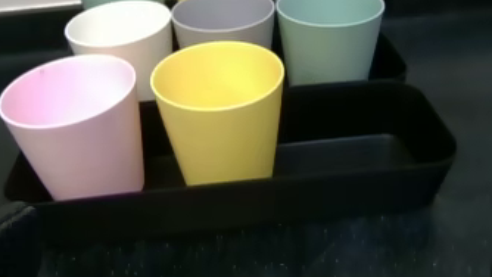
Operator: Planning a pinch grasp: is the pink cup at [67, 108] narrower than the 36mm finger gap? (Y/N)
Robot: N
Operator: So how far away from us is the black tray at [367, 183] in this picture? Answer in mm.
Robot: about 264mm
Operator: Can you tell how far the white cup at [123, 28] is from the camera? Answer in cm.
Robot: about 36.2cm
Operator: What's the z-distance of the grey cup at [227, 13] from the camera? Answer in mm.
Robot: about 369mm
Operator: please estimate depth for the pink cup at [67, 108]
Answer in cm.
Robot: about 29.1cm
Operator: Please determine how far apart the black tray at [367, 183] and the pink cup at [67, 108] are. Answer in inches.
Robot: about 7.2in
